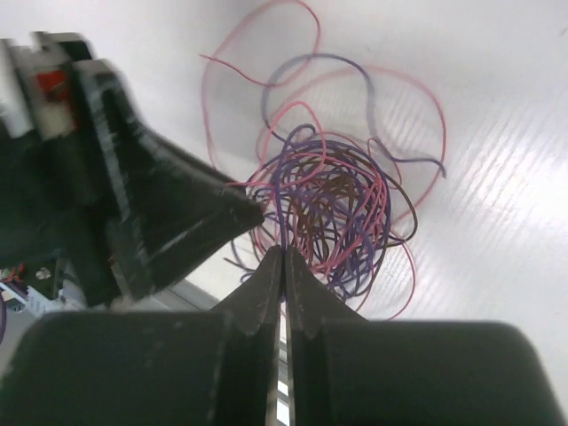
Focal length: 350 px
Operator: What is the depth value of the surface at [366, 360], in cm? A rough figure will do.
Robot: 3 centimeters
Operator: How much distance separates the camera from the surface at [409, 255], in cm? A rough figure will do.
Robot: 24 centimeters
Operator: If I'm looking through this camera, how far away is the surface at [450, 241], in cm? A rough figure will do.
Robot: 23 centimeters
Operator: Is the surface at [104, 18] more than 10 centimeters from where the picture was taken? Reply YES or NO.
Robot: YES
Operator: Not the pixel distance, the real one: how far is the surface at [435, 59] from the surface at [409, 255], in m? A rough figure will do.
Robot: 0.13 meters
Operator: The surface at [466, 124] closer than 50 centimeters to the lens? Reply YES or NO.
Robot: YES
